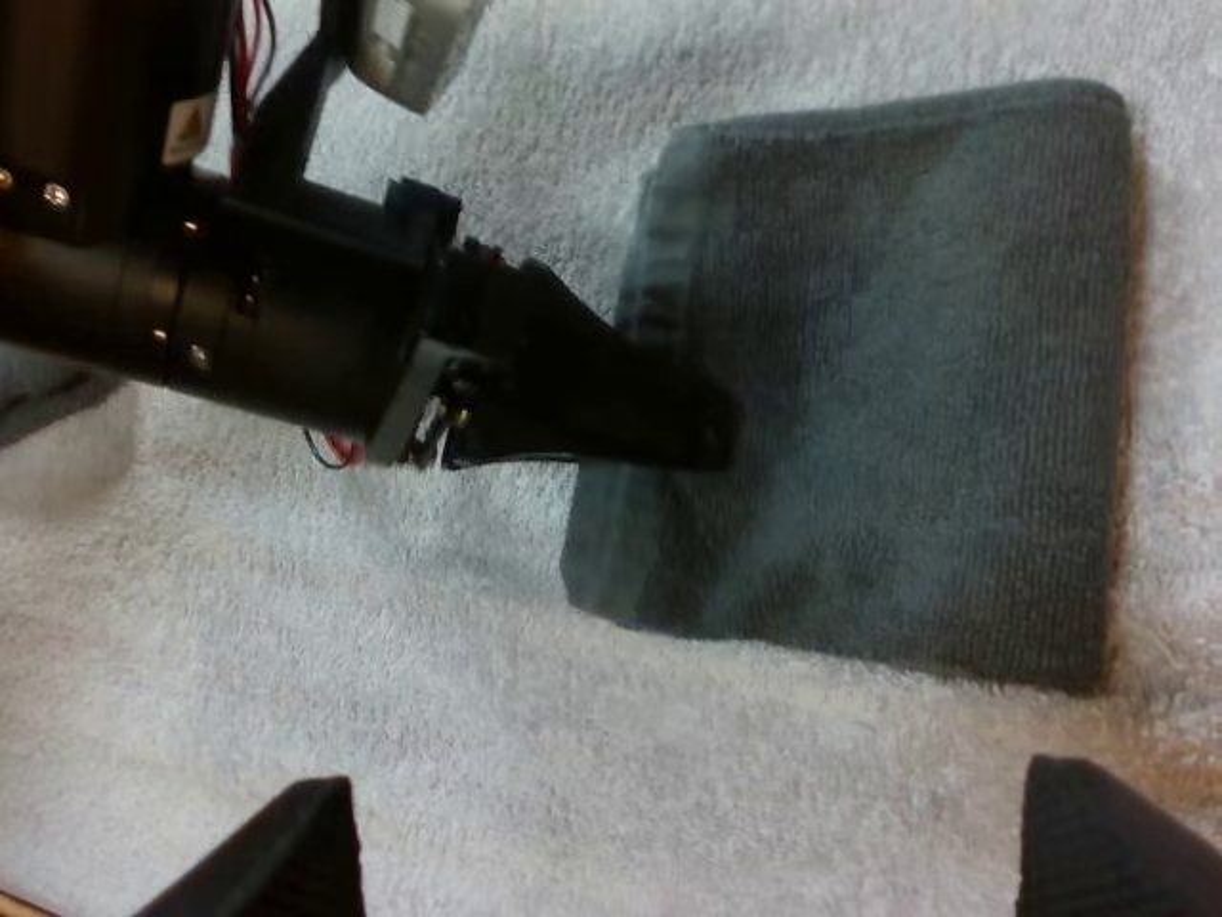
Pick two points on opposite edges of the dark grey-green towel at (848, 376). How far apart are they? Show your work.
Actual span: about 15.6 cm
Opposite edges: (830, 652), (867, 109)
Apparent span = sqrt((867 - 830)^2 + (652 - 109)^2) = 544 px
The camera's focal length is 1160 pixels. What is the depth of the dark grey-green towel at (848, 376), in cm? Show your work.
Distance from the camera = focal length * actual span / apparent span = 1160 * 15.6 / 544 = 33.3 cm
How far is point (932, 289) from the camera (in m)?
0.321
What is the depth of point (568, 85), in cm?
39.4
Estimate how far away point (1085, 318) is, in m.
0.300
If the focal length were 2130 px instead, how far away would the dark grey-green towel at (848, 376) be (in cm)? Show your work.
Distance from the camera = focal length * actual span / apparent span = 2130 * 15.6 / 544 = 61.1 cm
